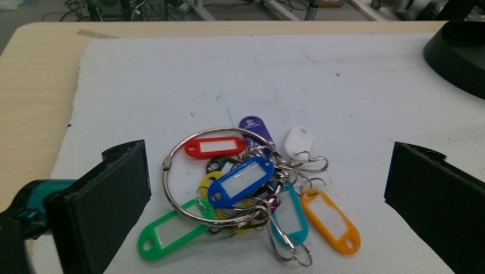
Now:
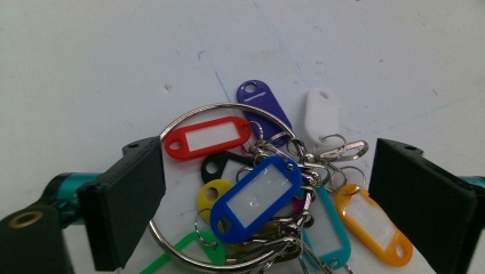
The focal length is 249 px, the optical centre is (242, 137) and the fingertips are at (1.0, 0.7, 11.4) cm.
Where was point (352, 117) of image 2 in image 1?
[324, 148]
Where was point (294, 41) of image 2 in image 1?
[286, 96]
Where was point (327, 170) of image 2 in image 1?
[297, 175]
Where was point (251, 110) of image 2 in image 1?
[247, 133]
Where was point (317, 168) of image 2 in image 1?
[288, 170]
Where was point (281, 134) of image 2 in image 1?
[265, 146]
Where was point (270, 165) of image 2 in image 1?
[254, 162]
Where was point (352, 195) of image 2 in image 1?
[315, 196]
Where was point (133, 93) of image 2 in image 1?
[168, 115]
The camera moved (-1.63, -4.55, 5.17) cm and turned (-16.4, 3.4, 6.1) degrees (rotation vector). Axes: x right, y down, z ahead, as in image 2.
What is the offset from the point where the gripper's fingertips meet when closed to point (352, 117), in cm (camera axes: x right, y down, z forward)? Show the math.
In image 1: (324, 148)
Lens distortion: small
Without the rotation = (324, 148) rotated by (16.4, -3.4, -6.1) degrees = (307, 68)
Shift in y = 68 - 117 = -49 px
Pixels from centre = 68 - 137 = -69 px
Depth = (focal length * move down - pixels from centre * move ahead) / shift = (249 * (-4.55) - (-69) * 5.17) / (-49) = (-1132.95 - (-356.73)) / (-49) = -776.22 / (-49) = 15.8 cm
Right of the camera = (x - centre x) * depth / focal length = (352 - 242) * 15.8 / 249 = 7.0 cm
Down from the camera = (y - centre y) * depth / focal length = (117 - 137) * 15.8 / 249 = -1.3 cm
From the fingertips = (right, down, depth) - fingertips = (7.0, -1.3, 15.8) - (1.0, 0.7, 11.4) = (6.0, -2.0, 4.4) cm
Would closing now pinch that exact spot? no
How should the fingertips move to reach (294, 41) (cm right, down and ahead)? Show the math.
In image 1: (286, 96)
Lens distortion: small
Without the rotation = (286, 96) rotated by (16.4, -3.4, -6.1) degrees = (265, 13)
Shift in x = 265 - 294 = -29 px
Pixels from centre = 265 - 242 = 23 px
Depth = (focal length * move right - pixels from centre * move ahead) / shift = (249 * (-1.63) - 23 * 5.17) / (-29) = (-405.87 - 118.91) / (-29) = -524.78 / (-29) = 18.1 cm
Right of the camera = (x - centre x) * depth / focal length = (294 - 242) * 18.1 / 249 = 3.8 cm
Down from the camera = (y - centre y) * depth / focal length = (41 - 137) * 18.1 / 249 = -7.0 cm
From the fingertips = (right, down, depth) - fingertips = (3.8, -7.0, 18.1) - (1.0, 0.7, 11.4) = (2.8, -7.7, 6.7) cm
Would closing now pinch that exact spot? no
